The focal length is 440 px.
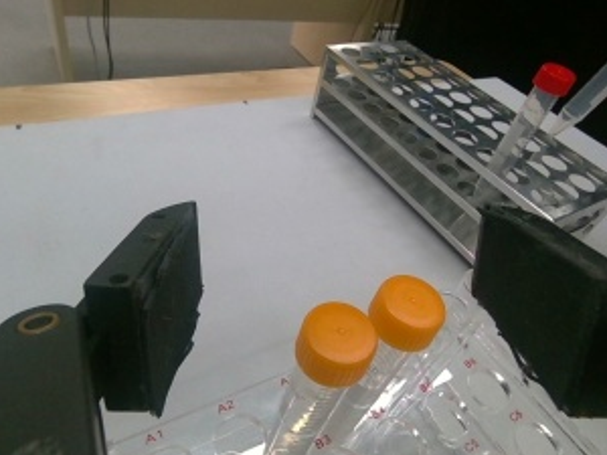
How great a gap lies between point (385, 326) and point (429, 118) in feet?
0.790

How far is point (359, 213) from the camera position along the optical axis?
1.143ft

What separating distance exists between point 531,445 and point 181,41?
2.389m

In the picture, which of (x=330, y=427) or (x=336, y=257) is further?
(x=336, y=257)

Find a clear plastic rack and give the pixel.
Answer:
[490, 399]

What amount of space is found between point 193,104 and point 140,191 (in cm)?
17.0

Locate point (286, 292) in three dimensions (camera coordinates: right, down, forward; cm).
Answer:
(-1.1, 4.1, 27.7)

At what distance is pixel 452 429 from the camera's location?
0.525 feet

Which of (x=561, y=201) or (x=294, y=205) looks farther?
(x=294, y=205)

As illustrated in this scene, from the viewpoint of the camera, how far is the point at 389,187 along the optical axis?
1.250ft

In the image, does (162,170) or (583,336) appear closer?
(583,336)

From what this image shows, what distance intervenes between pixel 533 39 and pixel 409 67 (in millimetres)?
1036

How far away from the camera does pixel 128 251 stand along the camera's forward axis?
7.6 centimetres

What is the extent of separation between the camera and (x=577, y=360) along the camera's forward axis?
2.86 inches

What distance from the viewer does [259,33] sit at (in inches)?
98.35

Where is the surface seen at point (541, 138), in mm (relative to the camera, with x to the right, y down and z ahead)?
(183, -69, 342)

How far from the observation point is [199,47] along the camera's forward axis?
7.197 ft

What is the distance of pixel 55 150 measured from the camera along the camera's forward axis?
0.329 m
